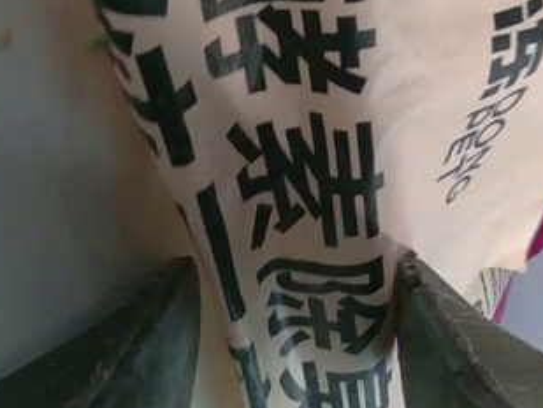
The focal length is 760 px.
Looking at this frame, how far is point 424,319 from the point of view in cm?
11.4

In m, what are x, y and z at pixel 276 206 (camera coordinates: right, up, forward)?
(0.001, 0.000, 0.122)

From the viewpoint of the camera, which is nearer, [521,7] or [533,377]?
[533,377]

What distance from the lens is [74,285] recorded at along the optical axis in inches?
4.99

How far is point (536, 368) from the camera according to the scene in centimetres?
9.1

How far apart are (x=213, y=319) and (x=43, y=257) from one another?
0.060 meters

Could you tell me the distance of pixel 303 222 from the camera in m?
0.124

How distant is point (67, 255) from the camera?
0.406 feet

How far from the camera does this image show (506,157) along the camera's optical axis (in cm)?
14.6

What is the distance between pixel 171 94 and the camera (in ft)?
0.341

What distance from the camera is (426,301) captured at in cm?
11.9

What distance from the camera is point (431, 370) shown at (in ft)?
0.360

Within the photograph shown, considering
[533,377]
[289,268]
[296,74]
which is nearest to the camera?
[533,377]

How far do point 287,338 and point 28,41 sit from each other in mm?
68

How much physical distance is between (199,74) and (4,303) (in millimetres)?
44

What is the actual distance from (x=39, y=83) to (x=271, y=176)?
0.037 m

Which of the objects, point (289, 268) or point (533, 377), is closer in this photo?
point (533, 377)

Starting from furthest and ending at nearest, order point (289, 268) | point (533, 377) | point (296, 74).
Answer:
point (289, 268) > point (296, 74) > point (533, 377)

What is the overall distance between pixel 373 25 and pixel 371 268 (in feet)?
0.144

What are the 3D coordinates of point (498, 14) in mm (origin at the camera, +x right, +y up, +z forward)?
(36, 30, 118)

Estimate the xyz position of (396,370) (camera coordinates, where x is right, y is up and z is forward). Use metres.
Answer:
(0.025, -0.033, 0.149)

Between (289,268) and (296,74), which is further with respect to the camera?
(289,268)

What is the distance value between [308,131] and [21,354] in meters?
0.055
